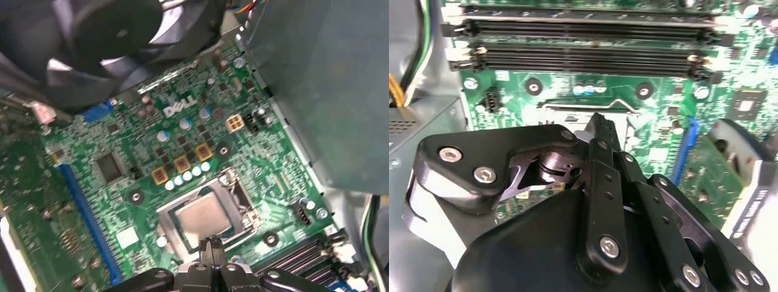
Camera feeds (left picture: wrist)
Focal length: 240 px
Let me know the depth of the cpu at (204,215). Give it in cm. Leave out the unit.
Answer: 17.7
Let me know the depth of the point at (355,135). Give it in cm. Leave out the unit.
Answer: 12.9
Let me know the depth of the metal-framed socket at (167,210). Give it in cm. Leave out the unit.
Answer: 17.8
